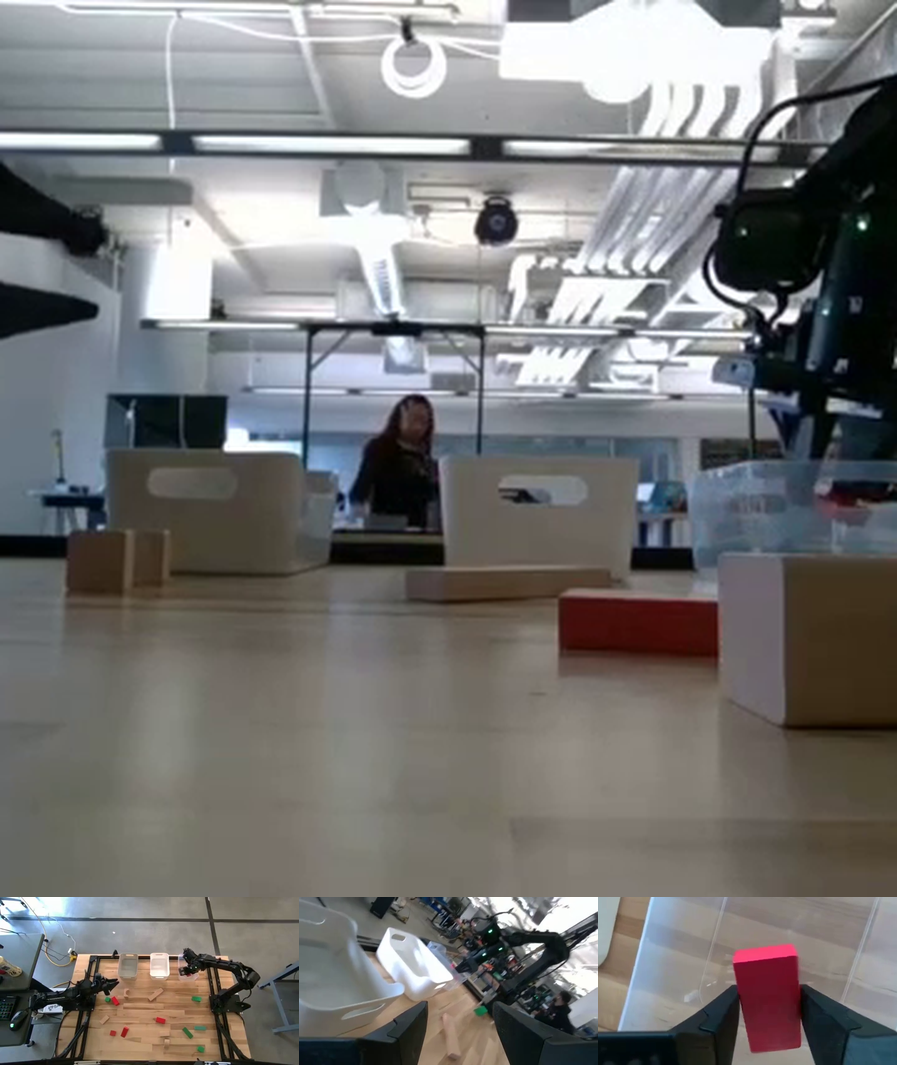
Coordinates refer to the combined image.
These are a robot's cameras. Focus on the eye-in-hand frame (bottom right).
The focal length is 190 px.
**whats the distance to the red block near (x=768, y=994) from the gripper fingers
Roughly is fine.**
2 cm

